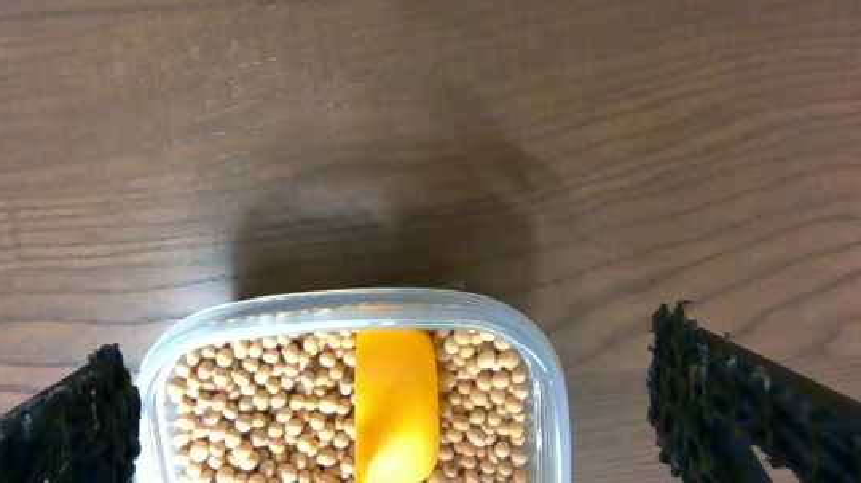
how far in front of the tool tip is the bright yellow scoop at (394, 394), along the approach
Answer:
0.067m.
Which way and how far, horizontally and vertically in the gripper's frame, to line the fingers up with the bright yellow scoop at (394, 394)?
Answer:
0.007m right; 0.072m down.
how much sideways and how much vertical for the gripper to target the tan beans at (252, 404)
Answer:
0.047m left; 0.086m down.
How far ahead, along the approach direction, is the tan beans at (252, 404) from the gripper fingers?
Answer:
0.076m.
